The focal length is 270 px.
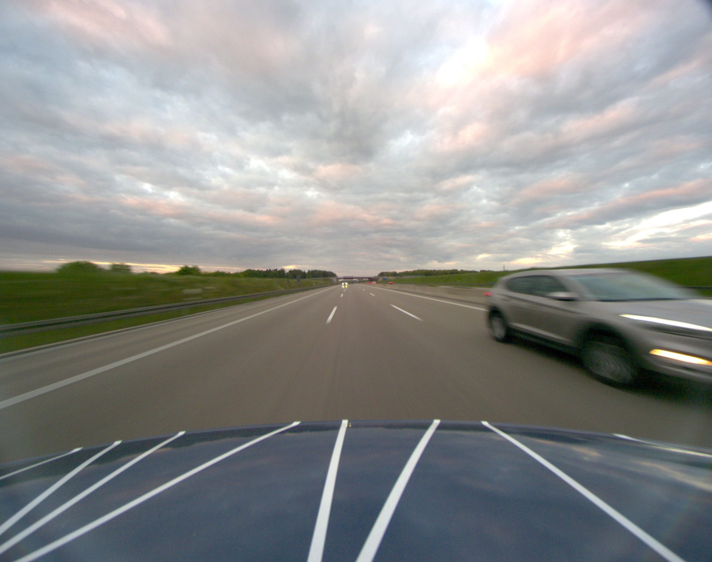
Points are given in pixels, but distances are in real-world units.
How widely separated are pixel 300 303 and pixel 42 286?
1411cm

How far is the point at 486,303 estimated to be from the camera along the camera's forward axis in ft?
23.8

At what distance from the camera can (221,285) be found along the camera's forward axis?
81.9 feet

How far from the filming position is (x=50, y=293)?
1102 cm

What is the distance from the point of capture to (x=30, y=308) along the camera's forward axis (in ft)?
32.2

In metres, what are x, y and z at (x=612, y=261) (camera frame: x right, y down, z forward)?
(32.55, -2.39, 36.10)

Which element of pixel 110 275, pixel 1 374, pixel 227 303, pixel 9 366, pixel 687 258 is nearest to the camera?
pixel 1 374

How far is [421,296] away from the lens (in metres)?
25.6

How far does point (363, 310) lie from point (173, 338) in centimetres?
902

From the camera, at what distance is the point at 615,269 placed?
34.3 metres

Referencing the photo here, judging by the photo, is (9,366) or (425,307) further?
(425,307)

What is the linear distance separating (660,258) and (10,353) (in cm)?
4914

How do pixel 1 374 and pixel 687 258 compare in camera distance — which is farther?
pixel 687 258

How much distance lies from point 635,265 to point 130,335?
153 ft

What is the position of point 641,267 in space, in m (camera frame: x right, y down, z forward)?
(31.44, -1.44, 31.51)

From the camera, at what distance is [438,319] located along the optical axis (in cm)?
1086

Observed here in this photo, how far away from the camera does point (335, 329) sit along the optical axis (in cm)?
954

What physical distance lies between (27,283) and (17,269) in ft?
6.37

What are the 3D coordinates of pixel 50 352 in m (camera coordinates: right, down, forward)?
(-8.25, 1.92, 6.96)

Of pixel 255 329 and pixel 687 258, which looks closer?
pixel 255 329

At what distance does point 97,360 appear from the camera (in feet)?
20.0

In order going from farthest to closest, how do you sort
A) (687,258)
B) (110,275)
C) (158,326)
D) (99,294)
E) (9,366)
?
(687,258), (110,275), (99,294), (158,326), (9,366)

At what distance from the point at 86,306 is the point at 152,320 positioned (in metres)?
2.87
